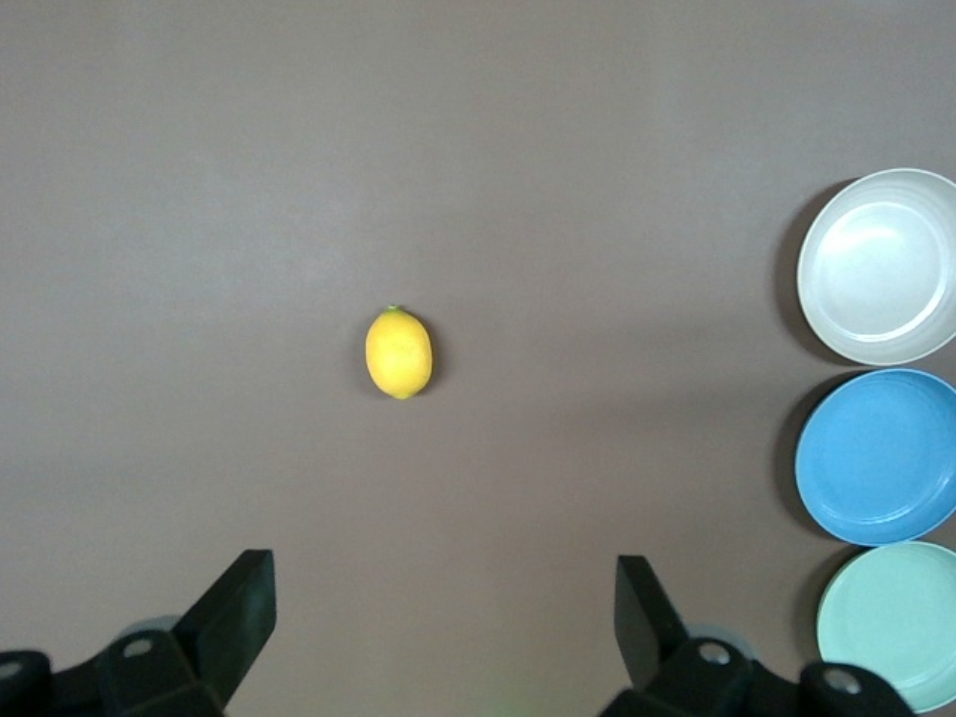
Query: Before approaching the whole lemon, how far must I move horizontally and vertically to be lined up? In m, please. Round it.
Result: Depth aside, aligning with the whole lemon needs a move of 0.07 metres to the left and 0.05 metres up.
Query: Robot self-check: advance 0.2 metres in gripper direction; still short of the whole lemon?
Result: Yes
